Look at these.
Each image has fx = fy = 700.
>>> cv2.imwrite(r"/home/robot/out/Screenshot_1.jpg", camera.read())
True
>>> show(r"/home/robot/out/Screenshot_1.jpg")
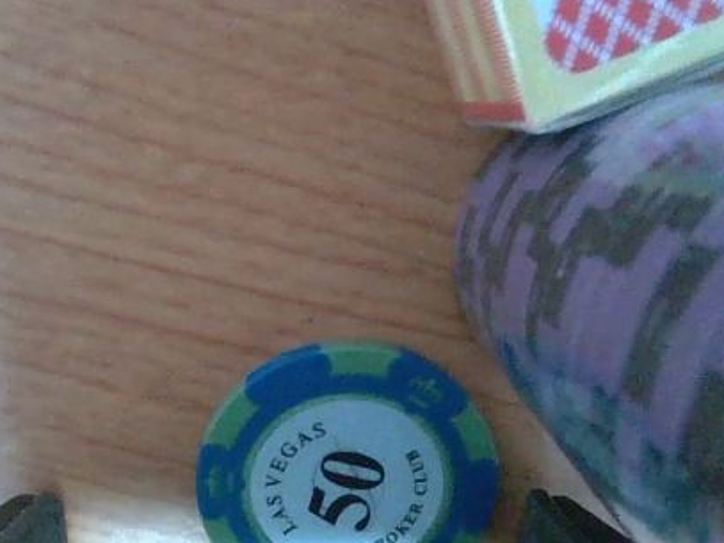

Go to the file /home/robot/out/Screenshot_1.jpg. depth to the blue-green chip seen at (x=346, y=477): 9.3cm
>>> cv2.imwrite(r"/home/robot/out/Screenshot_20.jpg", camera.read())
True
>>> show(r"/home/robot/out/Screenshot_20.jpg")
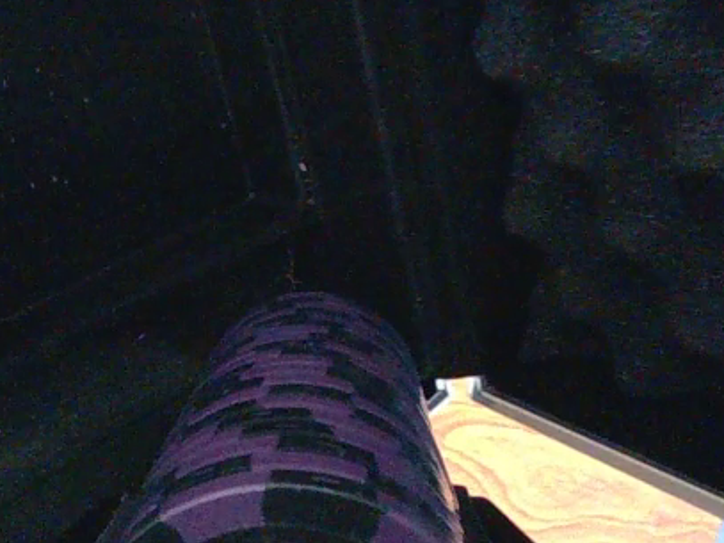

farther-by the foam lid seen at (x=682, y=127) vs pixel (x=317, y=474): 4.6cm
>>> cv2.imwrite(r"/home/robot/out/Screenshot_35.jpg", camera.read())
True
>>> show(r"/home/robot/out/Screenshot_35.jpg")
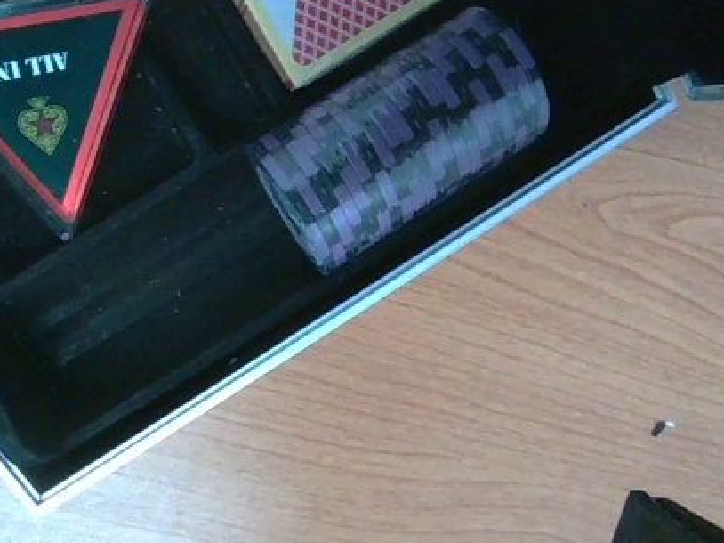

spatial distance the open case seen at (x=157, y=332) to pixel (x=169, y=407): 2.6cm
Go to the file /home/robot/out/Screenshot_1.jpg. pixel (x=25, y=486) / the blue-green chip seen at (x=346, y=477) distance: 4.3cm
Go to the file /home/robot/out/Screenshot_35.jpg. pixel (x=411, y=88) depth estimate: 17.3cm
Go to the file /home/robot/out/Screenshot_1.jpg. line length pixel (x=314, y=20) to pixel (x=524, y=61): 2.7cm
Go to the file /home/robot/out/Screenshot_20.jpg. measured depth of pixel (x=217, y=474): 6.8cm
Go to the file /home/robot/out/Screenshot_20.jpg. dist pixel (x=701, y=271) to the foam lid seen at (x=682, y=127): 2.5cm
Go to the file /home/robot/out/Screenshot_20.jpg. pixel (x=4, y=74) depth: 10.6cm
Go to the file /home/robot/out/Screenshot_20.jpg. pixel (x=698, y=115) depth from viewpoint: 11.1cm
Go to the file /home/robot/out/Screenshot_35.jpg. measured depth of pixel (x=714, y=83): 18.3cm
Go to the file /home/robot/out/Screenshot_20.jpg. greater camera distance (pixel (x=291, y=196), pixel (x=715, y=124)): Pixel (x=291, y=196)
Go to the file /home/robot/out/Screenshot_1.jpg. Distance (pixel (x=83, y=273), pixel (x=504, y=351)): 5.0cm
